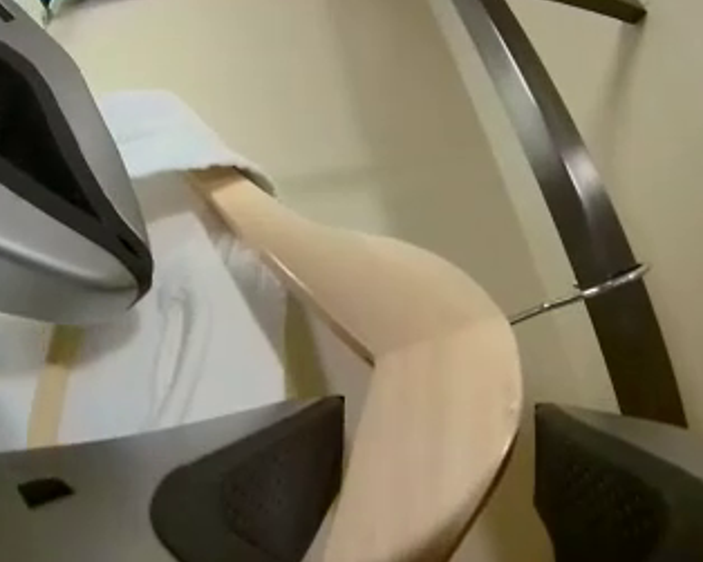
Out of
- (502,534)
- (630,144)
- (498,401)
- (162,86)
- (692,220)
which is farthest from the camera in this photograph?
(162,86)

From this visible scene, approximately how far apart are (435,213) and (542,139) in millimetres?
288

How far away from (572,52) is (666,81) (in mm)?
116

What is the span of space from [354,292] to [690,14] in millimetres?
323

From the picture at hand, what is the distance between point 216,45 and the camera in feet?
1.33

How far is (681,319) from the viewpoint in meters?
0.22

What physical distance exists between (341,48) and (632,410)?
0.53m

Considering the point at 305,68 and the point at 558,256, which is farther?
the point at 305,68

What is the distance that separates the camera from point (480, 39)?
129 millimetres

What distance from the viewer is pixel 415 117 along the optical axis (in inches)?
16.63

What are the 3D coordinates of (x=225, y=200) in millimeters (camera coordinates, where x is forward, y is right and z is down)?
(145, -55, -33)

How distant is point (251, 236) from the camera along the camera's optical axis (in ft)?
0.43

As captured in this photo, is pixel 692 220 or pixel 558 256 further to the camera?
pixel 558 256

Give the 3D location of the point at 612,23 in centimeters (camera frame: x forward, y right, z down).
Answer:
(19.3, 22.8, -23.6)

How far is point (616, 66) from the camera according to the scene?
8.18 inches

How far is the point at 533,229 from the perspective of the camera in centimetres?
38.8

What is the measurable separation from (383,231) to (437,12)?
41.7 centimetres

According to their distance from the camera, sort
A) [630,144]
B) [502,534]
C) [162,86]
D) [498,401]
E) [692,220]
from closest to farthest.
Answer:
[498,401] → [692,220] → [630,144] → [502,534] → [162,86]

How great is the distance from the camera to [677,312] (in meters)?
0.22

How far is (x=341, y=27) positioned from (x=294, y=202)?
0.30 metres

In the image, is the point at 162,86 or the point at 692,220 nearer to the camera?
the point at 692,220

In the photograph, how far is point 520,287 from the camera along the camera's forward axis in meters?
0.39

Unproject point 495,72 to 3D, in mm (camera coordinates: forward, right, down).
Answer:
(127, 63, -96)
